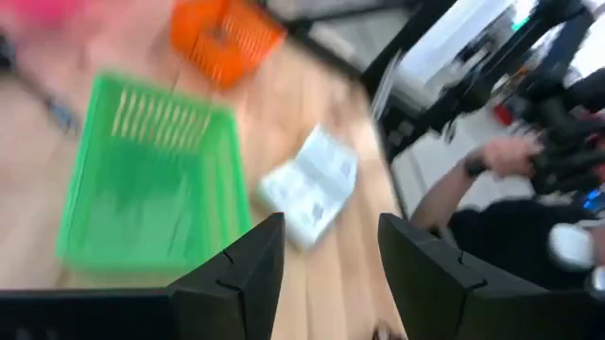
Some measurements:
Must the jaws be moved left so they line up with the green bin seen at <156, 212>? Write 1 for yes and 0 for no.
1

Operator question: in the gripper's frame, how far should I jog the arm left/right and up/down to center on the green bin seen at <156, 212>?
13.2 cm to the left and 6.0 cm down

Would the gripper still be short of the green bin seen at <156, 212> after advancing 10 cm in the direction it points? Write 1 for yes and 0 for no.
1

